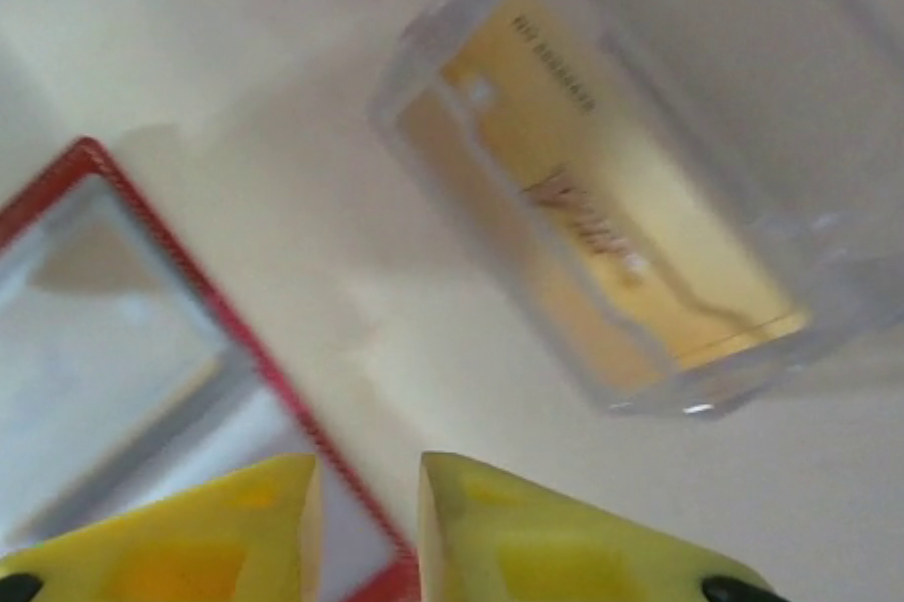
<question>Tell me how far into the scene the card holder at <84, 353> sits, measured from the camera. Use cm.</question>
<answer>21.4</answer>
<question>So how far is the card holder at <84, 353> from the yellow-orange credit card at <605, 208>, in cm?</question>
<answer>14.2</answer>
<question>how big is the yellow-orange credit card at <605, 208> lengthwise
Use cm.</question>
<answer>8.8</answer>
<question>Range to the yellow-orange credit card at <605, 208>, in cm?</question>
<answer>17.0</answer>
